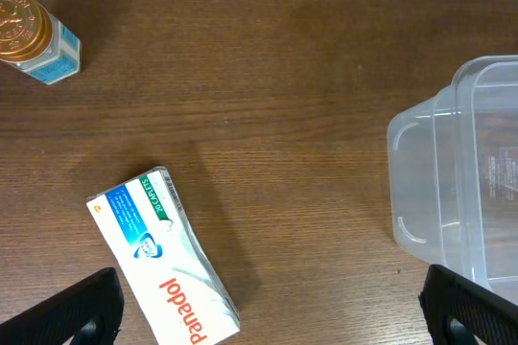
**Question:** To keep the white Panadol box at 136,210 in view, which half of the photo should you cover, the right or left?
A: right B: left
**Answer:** A

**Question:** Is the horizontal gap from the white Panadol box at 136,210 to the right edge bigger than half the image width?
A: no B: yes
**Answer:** B

